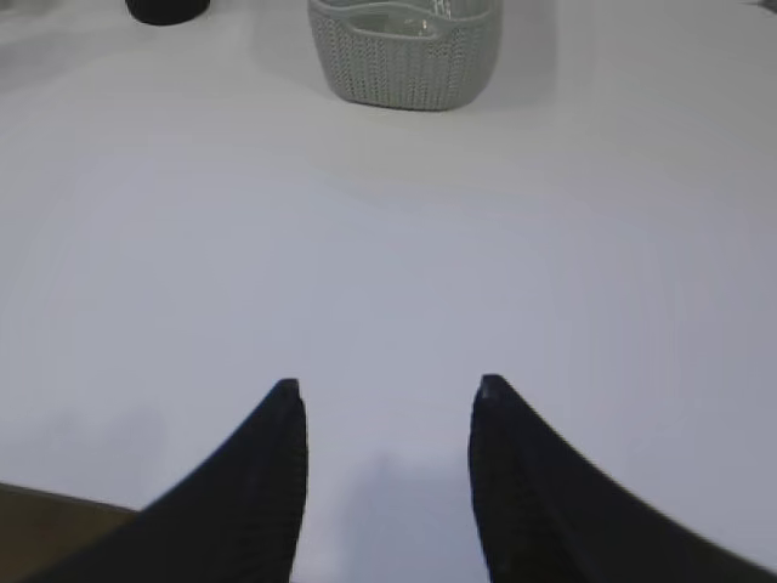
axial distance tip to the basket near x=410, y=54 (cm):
37.1
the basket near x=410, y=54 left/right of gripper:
right
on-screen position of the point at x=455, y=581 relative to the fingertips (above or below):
below
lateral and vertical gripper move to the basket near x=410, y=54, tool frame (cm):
right 2.6, up 3.4
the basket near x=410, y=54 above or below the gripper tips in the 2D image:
above
